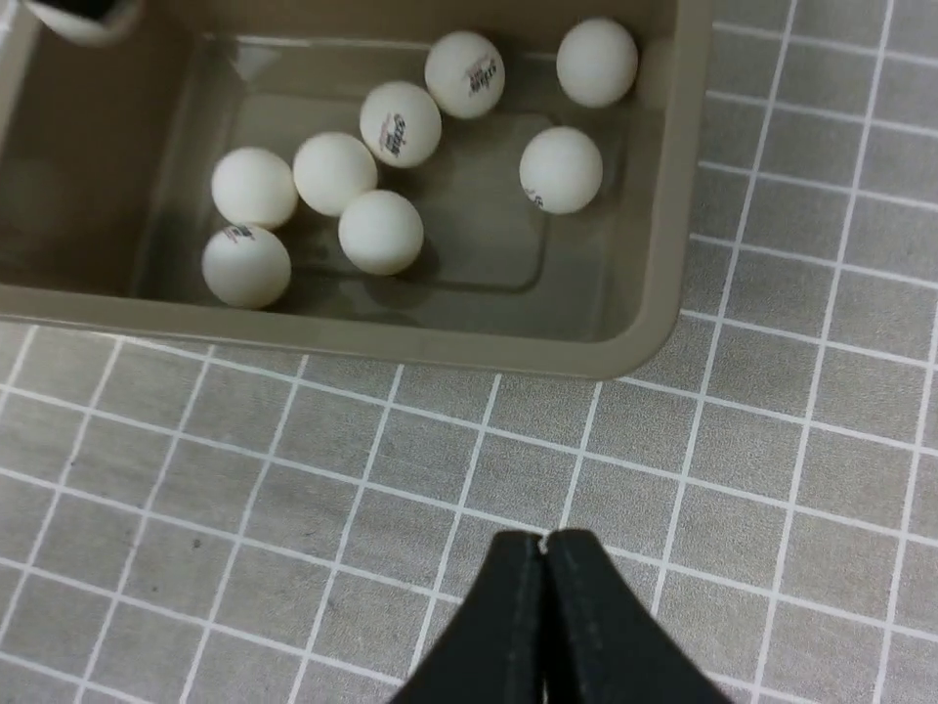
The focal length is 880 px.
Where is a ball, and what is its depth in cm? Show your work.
Location: (378, 226)
Edges: (351, 203), (411, 263)
Size in the image = √((411 - 351)² + (263 - 203)²) = 85 px
True size ≈ 4.0 cm
Depth = focal length × true size / size in the image = 880 × 4.0 / 85 = 41.4 cm
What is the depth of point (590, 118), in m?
0.460
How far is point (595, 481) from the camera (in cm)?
40.8
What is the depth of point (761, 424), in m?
0.408
